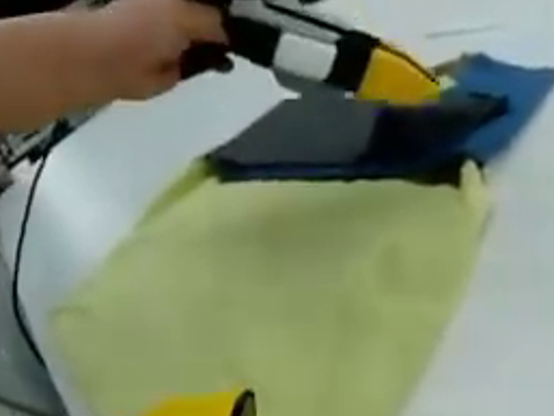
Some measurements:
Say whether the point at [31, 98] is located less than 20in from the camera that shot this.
Yes.

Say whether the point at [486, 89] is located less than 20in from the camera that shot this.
Yes.

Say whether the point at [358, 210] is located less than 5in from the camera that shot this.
No.

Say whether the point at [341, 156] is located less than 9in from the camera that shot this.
No.

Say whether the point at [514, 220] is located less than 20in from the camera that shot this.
Yes.

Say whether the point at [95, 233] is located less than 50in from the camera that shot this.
Yes.

